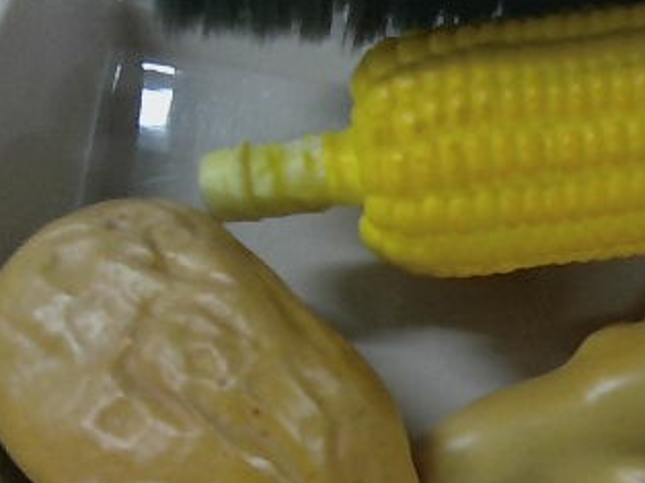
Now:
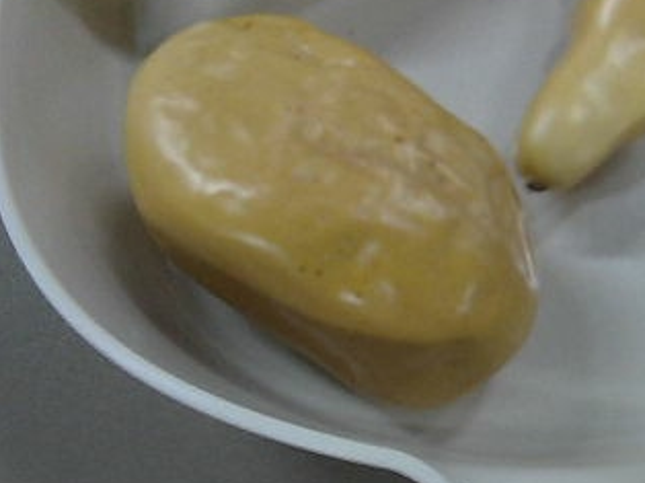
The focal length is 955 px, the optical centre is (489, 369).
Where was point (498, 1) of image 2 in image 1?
hidden
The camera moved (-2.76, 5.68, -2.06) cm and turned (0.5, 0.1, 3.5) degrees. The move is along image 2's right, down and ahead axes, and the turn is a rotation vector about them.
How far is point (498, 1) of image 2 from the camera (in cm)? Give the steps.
Same point in image 1: hidden, so can't triangulate
Depth ≈ 23.2 cm
